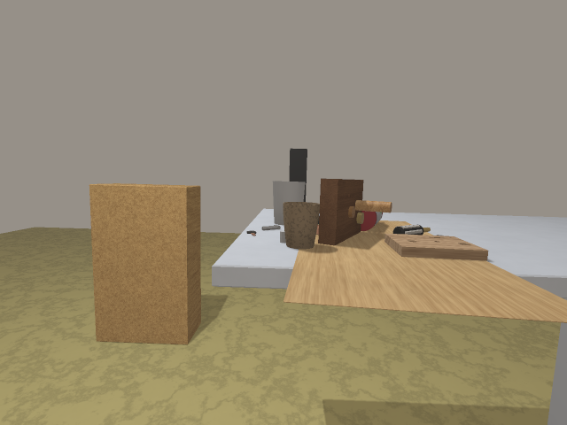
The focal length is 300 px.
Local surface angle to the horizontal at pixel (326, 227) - 90 degrees
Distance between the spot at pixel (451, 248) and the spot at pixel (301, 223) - 22.4 cm
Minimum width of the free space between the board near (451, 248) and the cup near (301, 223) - 12.7 cm
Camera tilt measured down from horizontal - 6 degrees
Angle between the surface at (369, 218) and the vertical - 0 degrees
